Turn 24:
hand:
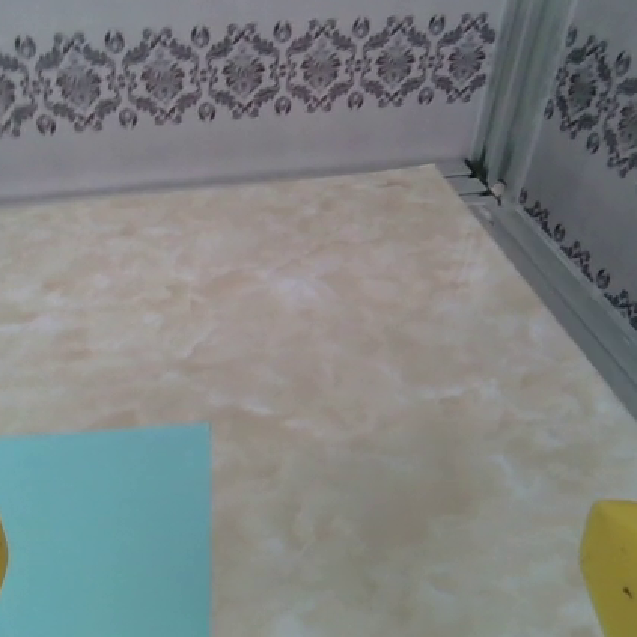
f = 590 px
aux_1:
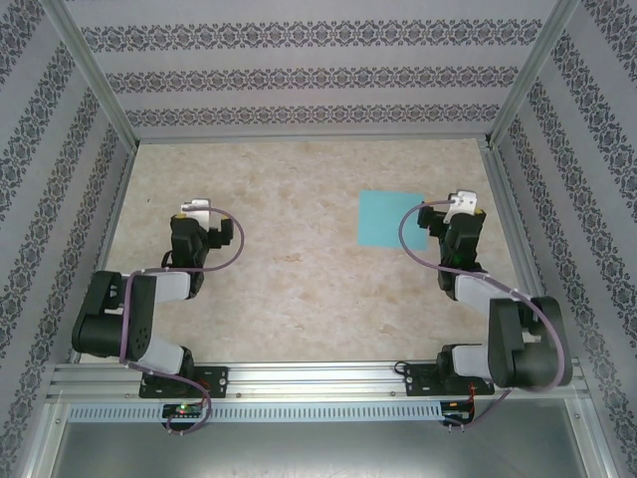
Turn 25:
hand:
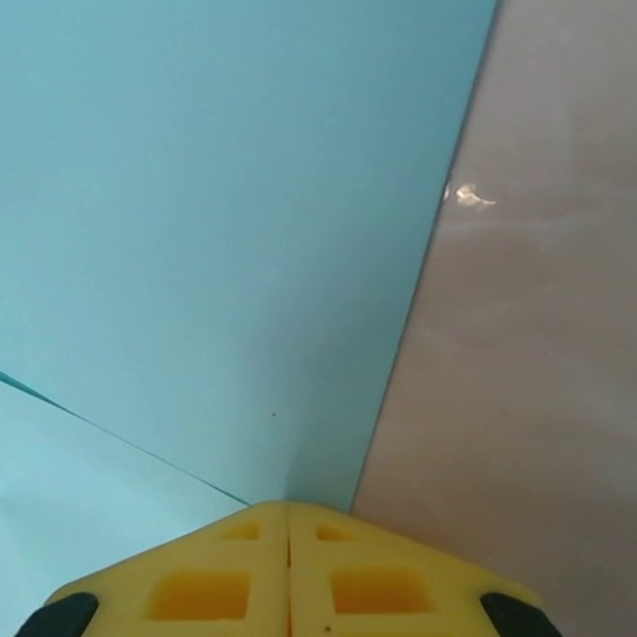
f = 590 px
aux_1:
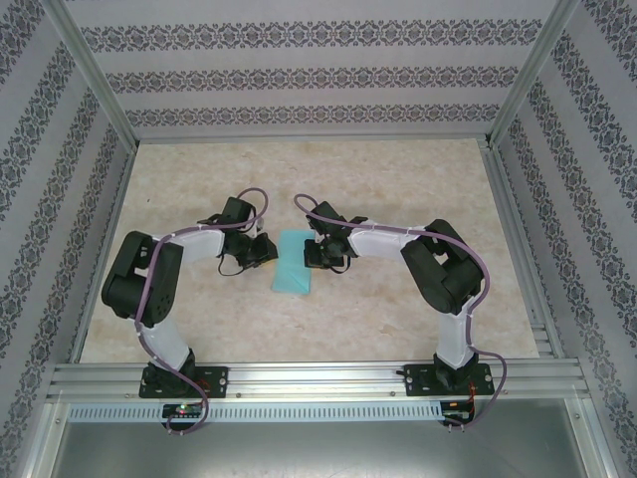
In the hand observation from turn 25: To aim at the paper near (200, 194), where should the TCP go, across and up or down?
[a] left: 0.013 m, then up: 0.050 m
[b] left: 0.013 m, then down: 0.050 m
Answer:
a
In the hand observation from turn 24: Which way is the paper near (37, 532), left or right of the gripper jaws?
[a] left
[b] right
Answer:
a
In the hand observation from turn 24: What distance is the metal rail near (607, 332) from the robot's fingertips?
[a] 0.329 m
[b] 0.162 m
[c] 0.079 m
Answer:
a
